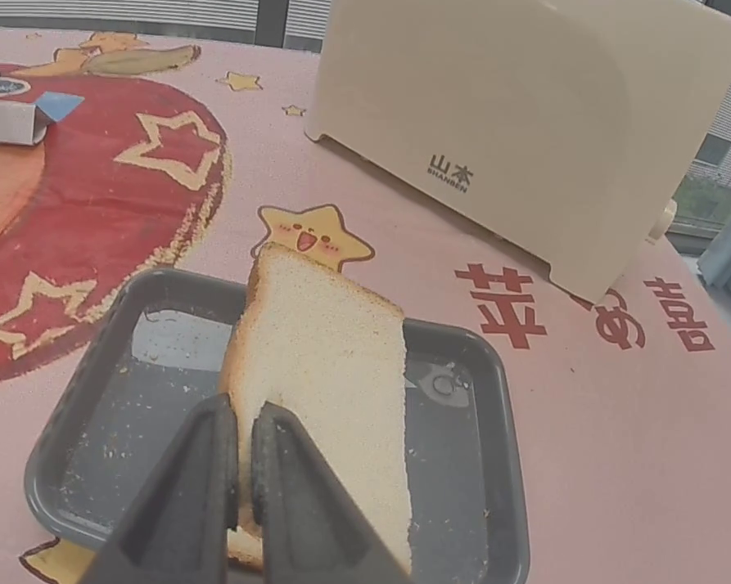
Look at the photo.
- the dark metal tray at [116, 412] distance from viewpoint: 5.3 inches.
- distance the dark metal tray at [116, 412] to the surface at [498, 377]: 5.8 inches.
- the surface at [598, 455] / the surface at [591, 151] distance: 5.5 inches.
